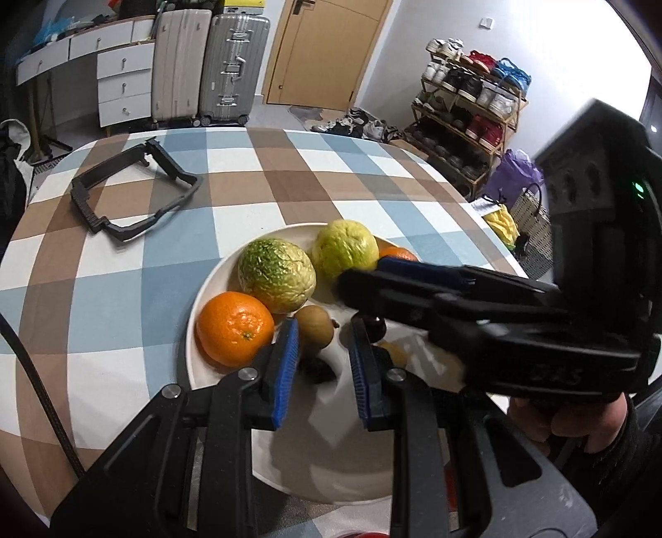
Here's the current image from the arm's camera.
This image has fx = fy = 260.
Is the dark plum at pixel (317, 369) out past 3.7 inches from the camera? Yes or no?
Yes
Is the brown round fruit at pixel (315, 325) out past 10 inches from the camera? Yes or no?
No
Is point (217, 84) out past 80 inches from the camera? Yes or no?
No
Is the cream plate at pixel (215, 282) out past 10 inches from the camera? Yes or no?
No
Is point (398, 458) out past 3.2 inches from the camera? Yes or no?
No
